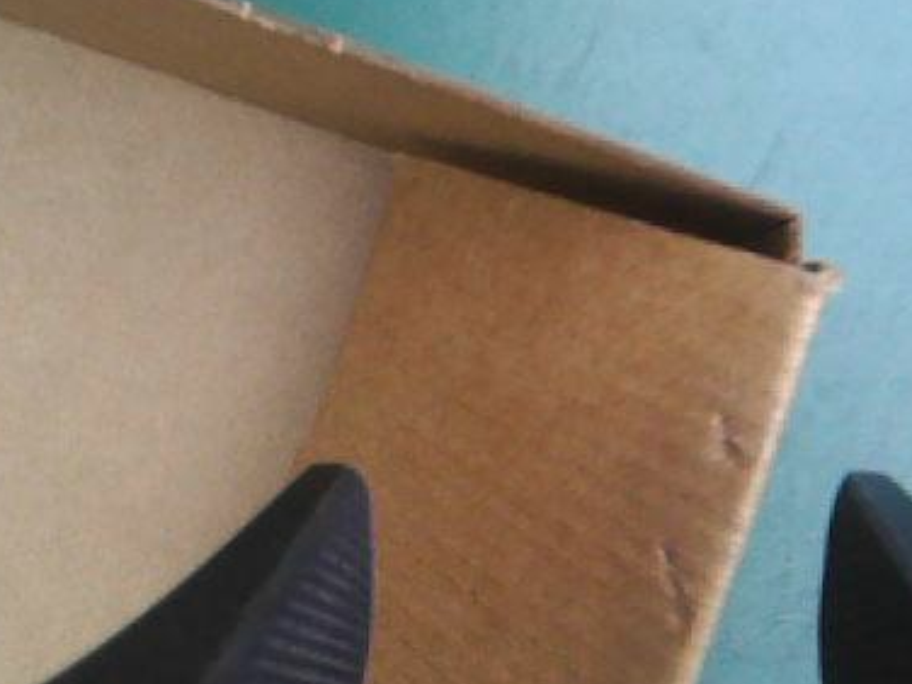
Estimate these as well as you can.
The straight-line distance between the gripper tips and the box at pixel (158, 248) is 17.3 cm.
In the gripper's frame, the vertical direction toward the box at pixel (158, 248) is down.
